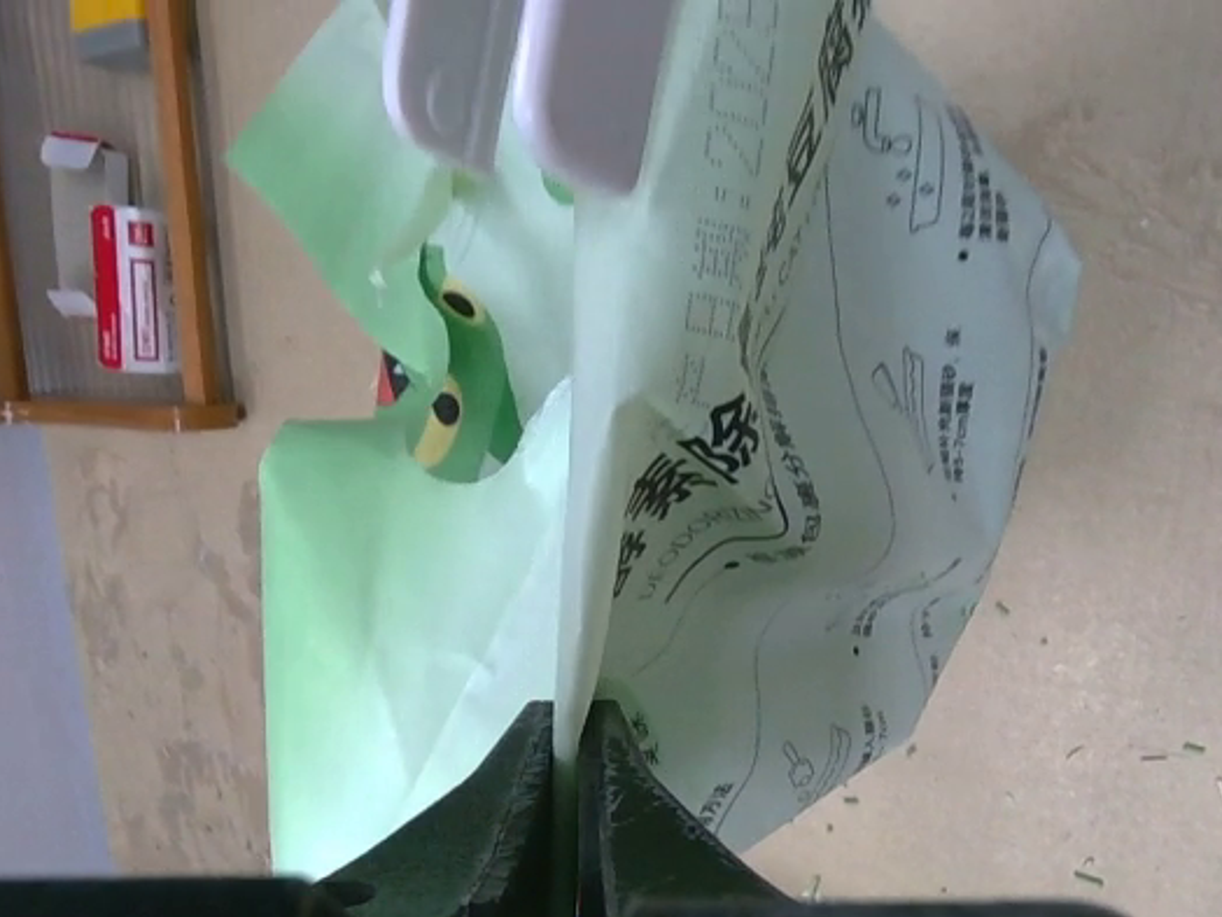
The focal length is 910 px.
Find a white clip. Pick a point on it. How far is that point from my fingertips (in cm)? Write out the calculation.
Where the fingertips would meet: at (572, 720), depth ≈ 14.8 cm
White clip: at (588, 57), depth ≈ 8.4 cm
Ahead = object depth - fingertip depth = 8.4 - 14.8 = -6.4 cm
Right of the fingertips ≈ 0.5 cm
Down from the fingertips ≈ -7.2 cm
Total distance = √(ahead² + right² + down²) = √((-6.4)² + 0.5² + (-7.2)²) = 9.6 cm
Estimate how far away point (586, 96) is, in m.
0.09
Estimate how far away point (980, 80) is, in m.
0.24
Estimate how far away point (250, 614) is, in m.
0.46
